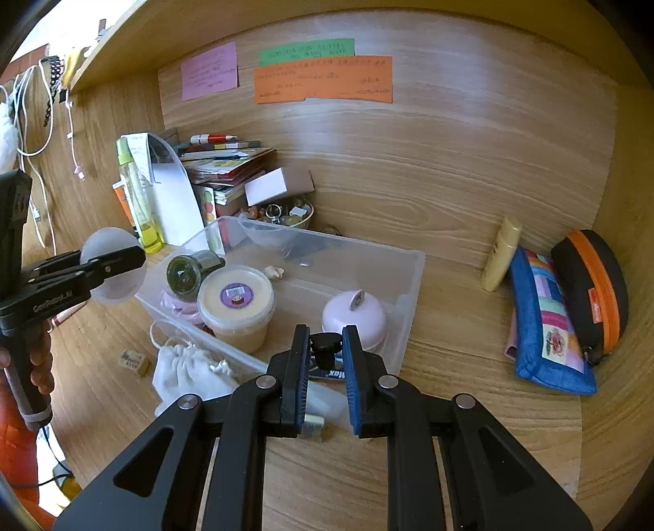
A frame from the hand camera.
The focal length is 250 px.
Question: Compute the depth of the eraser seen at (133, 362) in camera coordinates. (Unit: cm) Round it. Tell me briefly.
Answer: Roughly 21 centimetres from the viewpoint.

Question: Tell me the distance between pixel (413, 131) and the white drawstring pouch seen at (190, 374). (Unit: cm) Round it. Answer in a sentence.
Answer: The distance is about 34 centimetres.

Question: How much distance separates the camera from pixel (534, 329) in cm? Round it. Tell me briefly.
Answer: Roughly 17 centimetres.

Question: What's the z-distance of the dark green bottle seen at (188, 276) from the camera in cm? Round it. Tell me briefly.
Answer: 21 centimetres or so.

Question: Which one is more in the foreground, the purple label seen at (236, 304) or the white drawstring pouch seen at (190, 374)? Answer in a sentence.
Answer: The white drawstring pouch is closest.

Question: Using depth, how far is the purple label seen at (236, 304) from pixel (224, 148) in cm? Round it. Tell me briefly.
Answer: Approximately 26 centimetres.

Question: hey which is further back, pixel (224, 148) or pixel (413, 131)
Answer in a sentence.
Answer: It's pixel (224, 148).

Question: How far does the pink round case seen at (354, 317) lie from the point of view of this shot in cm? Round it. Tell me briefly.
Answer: About 22 centimetres.

